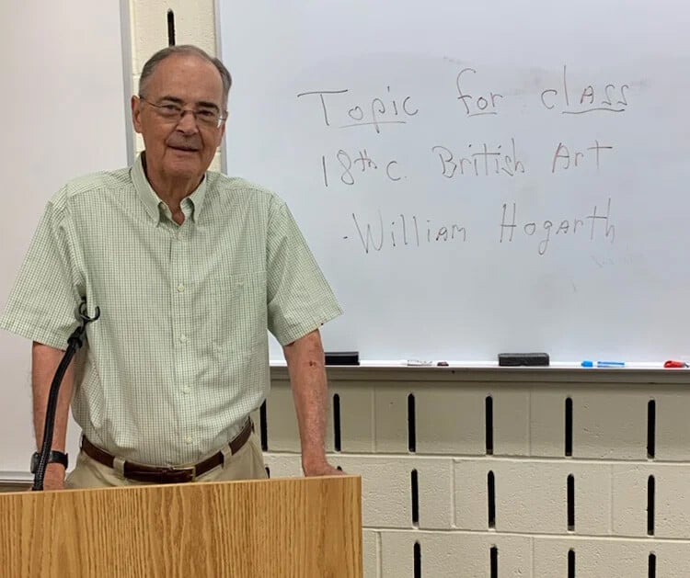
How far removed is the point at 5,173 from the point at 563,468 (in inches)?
66.2

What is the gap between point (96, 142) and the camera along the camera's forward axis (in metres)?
1.78

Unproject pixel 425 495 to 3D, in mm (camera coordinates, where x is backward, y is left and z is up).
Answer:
(-1770, -215, -552)

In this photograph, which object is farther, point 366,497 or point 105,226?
point 366,497

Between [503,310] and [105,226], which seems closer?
[105,226]

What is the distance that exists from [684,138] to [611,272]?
1.19ft

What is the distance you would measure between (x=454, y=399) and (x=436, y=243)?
0.41m

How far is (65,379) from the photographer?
1256mm

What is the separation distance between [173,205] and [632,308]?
113cm

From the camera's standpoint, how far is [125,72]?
175cm

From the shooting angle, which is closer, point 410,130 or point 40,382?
point 40,382

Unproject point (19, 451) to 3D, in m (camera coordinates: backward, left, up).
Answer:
(-1.87, 0.91, -0.46)

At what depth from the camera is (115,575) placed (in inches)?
34.9

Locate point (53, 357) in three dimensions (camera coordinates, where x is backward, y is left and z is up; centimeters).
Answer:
(-125, 55, -13)

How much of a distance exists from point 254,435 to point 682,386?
1054mm

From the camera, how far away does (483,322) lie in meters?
1.70

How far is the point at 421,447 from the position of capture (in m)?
1.75

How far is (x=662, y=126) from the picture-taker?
161cm

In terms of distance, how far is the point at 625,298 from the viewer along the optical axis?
64.9 inches

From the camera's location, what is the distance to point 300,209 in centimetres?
175

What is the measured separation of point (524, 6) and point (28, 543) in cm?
153
